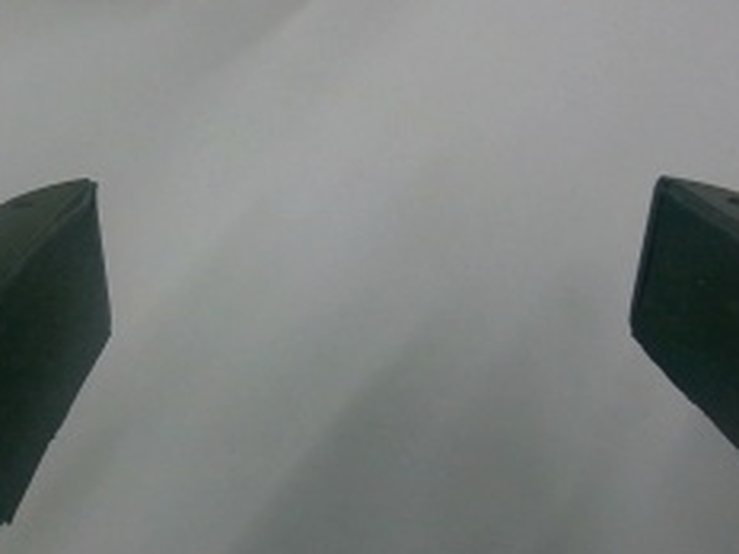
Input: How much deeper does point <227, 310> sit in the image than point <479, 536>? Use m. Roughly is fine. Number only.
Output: 0.03
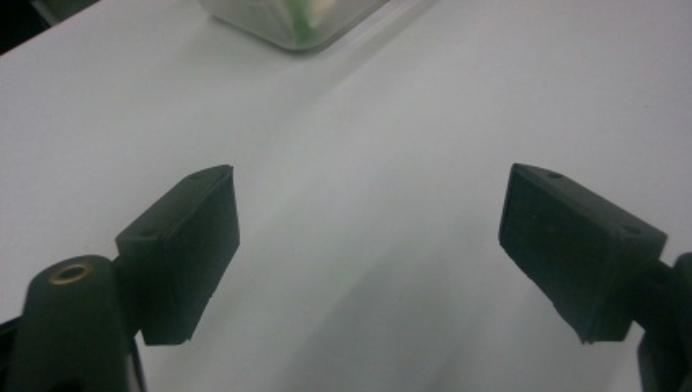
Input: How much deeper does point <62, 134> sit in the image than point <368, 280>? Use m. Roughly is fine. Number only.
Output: 0.09
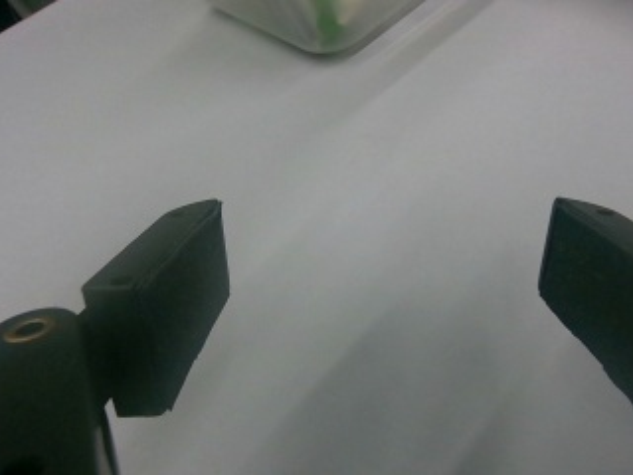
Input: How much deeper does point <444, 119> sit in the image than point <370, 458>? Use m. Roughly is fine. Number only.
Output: 0.06
